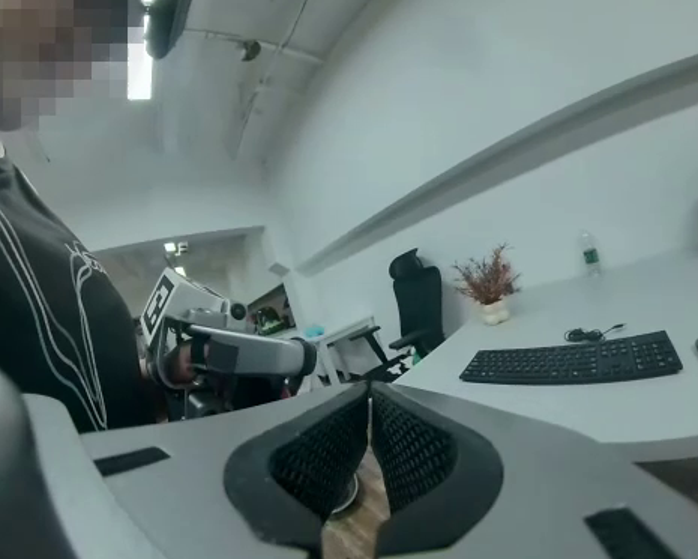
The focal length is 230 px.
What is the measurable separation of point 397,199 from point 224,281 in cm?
467.0

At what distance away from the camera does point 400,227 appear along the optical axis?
155.9 centimetres

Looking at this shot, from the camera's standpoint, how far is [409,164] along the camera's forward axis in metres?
1.219

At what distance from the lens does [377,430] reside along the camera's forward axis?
0.313 ft

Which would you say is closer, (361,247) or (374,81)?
(374,81)

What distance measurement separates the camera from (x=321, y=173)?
6.253 ft

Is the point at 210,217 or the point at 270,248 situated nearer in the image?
the point at 210,217

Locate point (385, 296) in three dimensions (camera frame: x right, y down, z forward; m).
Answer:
(0.293, 0.142, 1.833)

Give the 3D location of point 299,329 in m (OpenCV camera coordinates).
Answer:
(-0.649, 0.654, 2.913)

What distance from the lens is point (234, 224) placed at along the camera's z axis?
8.119 feet

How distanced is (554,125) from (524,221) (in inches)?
19.47

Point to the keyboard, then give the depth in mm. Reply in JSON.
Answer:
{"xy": [575, 361], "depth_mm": 302}

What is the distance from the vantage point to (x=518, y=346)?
1.636 ft

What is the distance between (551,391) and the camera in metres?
0.288

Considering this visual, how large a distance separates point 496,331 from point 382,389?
745 millimetres

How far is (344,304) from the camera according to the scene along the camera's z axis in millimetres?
2316

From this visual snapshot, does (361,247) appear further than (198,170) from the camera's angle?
No

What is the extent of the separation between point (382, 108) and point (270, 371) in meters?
1.626
